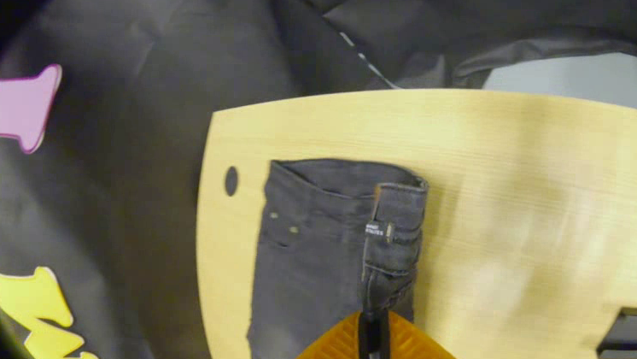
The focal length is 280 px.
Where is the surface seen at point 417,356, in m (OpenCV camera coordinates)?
(0.035, 0.078, 0.081)

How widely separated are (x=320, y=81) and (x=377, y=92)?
50.4 cm

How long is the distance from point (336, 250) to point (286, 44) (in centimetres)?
56.9

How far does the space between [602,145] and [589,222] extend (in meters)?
0.069

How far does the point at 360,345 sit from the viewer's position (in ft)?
0.314

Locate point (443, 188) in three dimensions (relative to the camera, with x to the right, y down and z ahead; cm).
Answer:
(10.4, 0.8, 21.4)

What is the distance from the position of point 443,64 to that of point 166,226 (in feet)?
3.277

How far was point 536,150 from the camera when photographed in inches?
6.33

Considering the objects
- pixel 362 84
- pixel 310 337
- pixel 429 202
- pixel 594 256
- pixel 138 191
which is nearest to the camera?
pixel 594 256

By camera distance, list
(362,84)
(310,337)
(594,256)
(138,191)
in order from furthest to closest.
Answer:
(362,84) > (138,191) > (310,337) > (594,256)

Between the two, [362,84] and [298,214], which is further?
[362,84]

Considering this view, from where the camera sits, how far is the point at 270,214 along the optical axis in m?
0.364

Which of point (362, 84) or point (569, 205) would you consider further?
point (362, 84)

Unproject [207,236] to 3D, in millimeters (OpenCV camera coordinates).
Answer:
(-231, 125, 525)

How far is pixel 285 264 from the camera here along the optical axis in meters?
0.340

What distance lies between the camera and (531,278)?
0.497 ft

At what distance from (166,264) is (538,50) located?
4.234 ft

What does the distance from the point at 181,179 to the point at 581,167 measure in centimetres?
61.5

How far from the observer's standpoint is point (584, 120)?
132mm

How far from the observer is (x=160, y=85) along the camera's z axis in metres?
0.445

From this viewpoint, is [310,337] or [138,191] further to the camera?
[138,191]

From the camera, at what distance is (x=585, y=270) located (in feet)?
0.395

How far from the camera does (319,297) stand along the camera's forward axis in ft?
0.968
